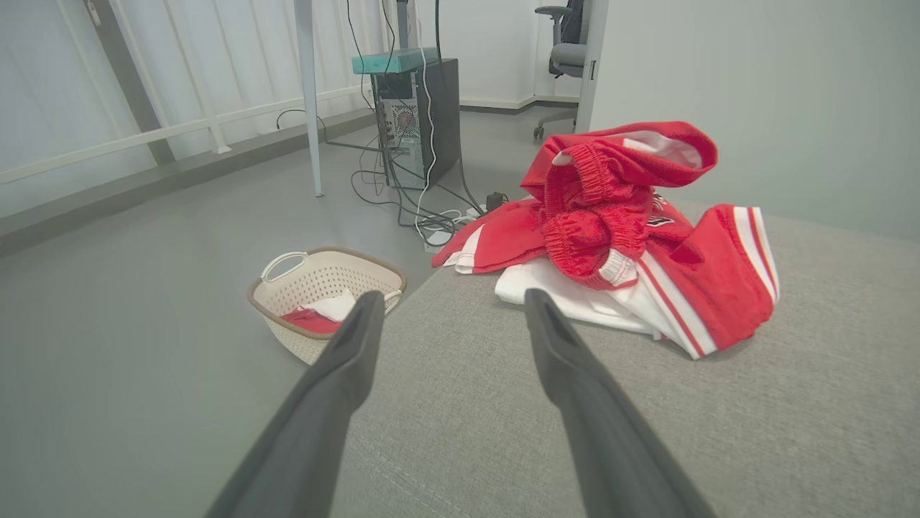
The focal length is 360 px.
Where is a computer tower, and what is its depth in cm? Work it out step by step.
Position in the image: (404, 126)
Opposite edges: (414, 69), (428, 177)
Apparent size = sqrt((428 - 414)^2 + (177 - 69)^2) = 109 px
True size ≈ 40.9 cm
Depth = focal length * true size / apparent size = 360 * 40.9 / 109 = 135.1 cm
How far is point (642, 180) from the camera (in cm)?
28.3
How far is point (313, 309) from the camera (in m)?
0.862
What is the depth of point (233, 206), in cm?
155.5
